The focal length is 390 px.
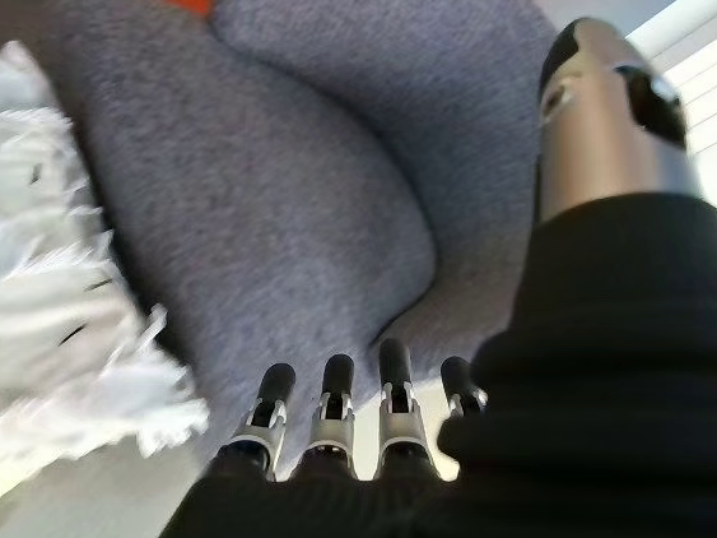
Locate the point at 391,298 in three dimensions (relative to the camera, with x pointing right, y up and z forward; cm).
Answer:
(5.1, -4.7, 60.0)

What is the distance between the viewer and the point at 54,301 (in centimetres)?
34.3

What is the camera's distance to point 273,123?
564mm

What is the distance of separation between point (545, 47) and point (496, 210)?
0.315 metres

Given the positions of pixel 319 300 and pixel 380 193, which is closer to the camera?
pixel 319 300

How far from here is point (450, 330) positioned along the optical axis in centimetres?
46.7

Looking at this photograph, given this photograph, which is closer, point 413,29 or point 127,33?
point 127,33

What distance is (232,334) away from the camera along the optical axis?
0.393 meters

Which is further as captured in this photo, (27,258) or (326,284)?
(326,284)

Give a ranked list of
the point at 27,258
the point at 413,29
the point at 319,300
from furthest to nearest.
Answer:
the point at 413,29, the point at 319,300, the point at 27,258

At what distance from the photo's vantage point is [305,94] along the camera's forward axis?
0.678 meters

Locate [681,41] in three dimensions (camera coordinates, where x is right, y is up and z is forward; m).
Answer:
(0.984, 0.693, 1.172)

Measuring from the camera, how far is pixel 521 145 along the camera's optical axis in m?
0.749

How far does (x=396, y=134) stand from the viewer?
0.828 m

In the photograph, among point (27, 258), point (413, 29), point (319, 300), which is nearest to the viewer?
point (27, 258)

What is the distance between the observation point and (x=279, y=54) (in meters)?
0.639

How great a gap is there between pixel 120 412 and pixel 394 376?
12.19 inches

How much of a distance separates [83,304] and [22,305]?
0.043 metres

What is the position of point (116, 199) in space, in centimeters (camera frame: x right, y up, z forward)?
(-25.0, 7.2, 41.1)

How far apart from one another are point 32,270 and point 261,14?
46.2 cm

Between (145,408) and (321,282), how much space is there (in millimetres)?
229

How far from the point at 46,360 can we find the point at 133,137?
23.1 cm

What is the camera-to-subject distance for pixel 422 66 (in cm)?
73.8
